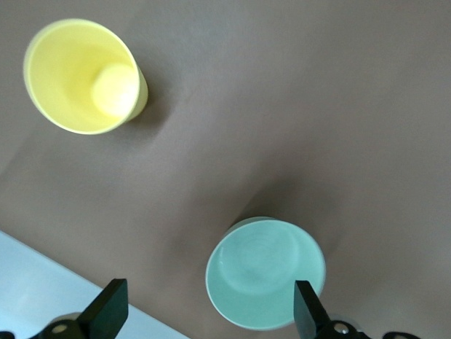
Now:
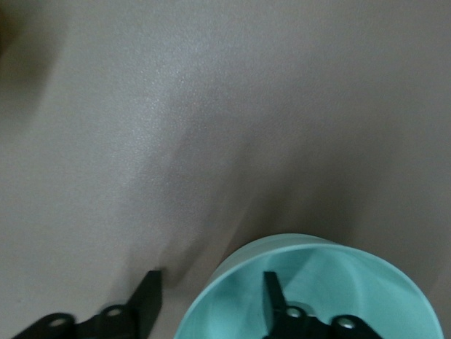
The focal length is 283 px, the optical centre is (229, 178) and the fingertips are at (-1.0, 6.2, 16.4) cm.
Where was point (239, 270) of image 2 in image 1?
[237, 232]
